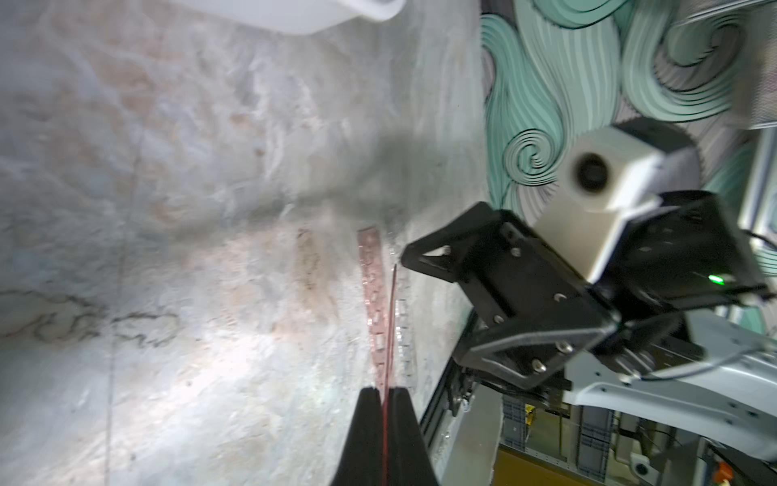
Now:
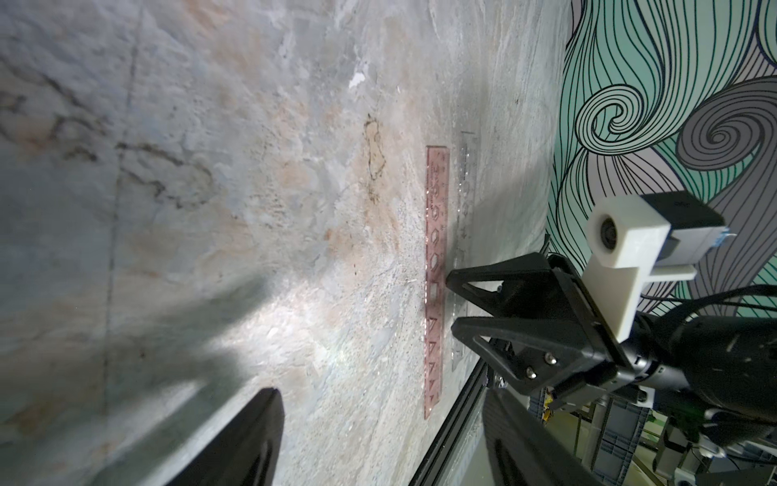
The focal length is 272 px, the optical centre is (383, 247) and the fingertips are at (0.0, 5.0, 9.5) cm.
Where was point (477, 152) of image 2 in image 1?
[404, 219]
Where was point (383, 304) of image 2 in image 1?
[329, 366]
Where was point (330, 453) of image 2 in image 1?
out of view
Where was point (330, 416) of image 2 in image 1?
[290, 470]
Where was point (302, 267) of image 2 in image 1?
[254, 359]
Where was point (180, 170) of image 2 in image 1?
[156, 321]
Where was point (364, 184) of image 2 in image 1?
[301, 280]
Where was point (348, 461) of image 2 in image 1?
out of view
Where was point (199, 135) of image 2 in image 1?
[168, 293]
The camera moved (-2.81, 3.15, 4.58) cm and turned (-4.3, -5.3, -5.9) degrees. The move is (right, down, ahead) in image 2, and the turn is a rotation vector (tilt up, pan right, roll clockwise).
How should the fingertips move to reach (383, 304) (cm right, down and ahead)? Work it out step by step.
In image 1: (329, 366)
Lens distortion: small
Without the rotation = (329, 366) rotated by (4.3, 5.3, 5.9) degrees = (346, 336)
Disparity in x = 346 - 383 = -37 px
Pixels from centre = 346 - 383 = -37 px
Depth = (focal length * move right - pixels from centre * move ahead) / disparity = (272 * (-2.81) - (-37) * 4.58) / (-37) = (-764.32 - (-169.46)) / (-37) = -594.86 / (-37) = 16.1 cm
Right of the camera: about 0.0 cm
Down from the camera: about 3.2 cm
Offset = (right, down, depth) - fingertips = (0.0, 3.2, 16.1) - (0.0, 5.0, 9.5) = (0.0, -1.8, 6.6) cm
Would the fingertips close on that exact spot? no
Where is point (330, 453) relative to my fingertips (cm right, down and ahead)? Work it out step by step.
In image 1: out of view, so can't triangulate
Estimated depth: about 14.9 cm
Right of the camera: about -2.8 cm
Down from the camera: about 10.5 cm
Offset = (right, down, depth) - fingertips = (-2.8, 10.5, 14.9) - (0.0, 5.0, 9.5) = (-2.8, 5.5, 5.4) cm
Would the fingertips close on that exact spot? no
